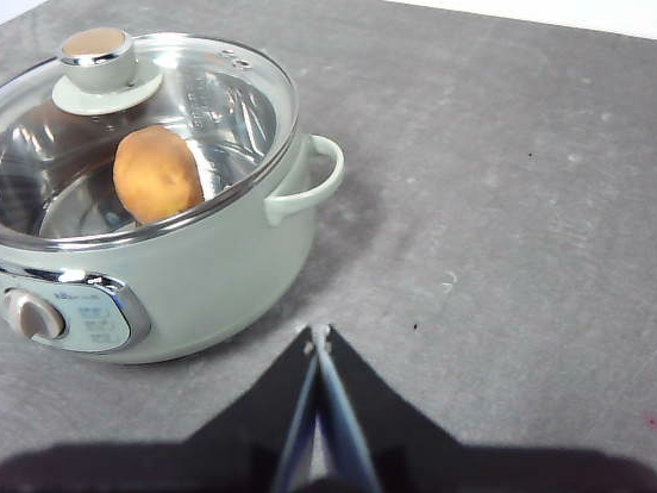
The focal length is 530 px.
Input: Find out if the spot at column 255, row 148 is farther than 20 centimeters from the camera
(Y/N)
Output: Y.
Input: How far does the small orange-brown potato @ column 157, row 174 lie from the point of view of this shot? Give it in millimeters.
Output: 381 millimeters or so.
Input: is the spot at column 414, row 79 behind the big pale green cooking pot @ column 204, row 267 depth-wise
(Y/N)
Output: Y.
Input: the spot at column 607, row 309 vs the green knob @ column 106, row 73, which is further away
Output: The spot at column 607, row 309 is further away.
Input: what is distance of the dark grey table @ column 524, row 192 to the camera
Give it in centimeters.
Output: It's 49.3 centimeters away.
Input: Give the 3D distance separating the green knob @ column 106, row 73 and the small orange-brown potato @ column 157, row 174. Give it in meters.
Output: Just about 0.082 meters.
